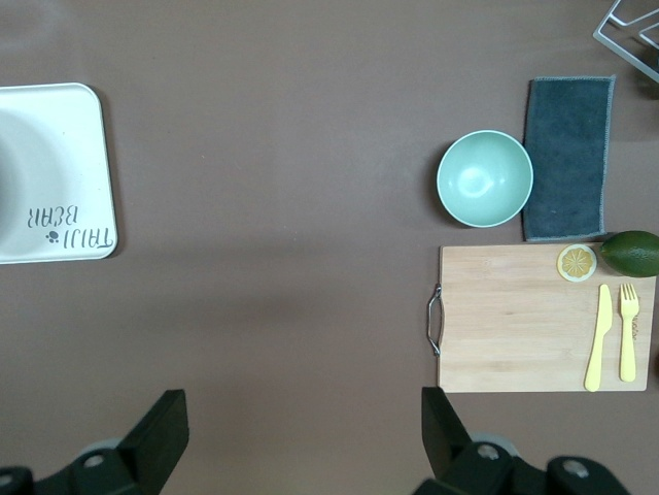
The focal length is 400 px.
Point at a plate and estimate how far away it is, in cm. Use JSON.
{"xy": [56, 188], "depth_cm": 62.0}
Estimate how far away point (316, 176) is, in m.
0.607
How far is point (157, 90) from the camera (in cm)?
59.7
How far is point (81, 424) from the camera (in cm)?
67.4
